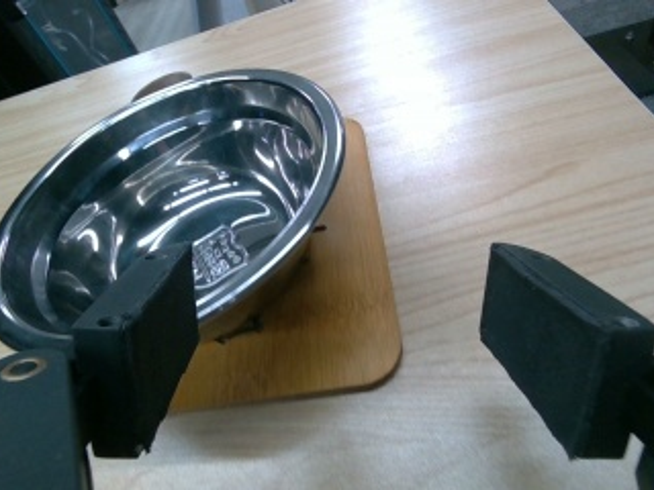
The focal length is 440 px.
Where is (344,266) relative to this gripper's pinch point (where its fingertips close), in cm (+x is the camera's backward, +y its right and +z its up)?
(-5.5, 0.4, 0.0)

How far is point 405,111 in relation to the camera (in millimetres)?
224

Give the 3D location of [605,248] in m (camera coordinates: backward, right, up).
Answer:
(-0.149, 0.091, -0.001)

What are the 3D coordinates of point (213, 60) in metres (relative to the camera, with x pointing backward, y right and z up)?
(-0.325, -0.085, 0.138)

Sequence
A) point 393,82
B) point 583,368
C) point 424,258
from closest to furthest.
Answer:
point 583,368, point 424,258, point 393,82

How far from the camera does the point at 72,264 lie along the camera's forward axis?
171mm

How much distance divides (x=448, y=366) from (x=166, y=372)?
8.9 centimetres

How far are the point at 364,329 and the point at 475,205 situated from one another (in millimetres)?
68

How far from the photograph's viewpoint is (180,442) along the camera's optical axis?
14.3cm

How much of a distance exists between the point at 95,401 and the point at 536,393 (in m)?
0.076

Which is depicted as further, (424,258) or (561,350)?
(424,258)

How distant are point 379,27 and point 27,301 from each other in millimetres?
254

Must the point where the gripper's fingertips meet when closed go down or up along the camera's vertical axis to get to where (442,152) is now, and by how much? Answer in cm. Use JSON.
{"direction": "up", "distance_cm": 5.0}

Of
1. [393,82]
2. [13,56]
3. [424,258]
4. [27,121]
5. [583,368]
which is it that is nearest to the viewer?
[583,368]

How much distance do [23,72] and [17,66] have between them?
0.81 inches

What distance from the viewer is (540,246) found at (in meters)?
0.156

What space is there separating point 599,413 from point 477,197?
11.7cm

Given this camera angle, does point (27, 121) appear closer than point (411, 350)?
No

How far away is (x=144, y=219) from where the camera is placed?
194mm

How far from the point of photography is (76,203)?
0.183 m

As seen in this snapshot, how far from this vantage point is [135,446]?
0.071 meters

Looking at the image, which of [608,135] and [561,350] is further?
[608,135]

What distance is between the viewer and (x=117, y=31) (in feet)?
5.552

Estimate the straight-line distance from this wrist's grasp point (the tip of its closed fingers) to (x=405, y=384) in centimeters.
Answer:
4.7

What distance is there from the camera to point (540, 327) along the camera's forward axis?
0.264 ft

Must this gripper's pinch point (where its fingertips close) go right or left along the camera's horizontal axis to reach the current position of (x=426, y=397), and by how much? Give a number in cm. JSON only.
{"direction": "right", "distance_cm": 2.7}

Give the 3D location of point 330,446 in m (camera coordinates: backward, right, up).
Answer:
(-0.131, 0.001, -0.060)
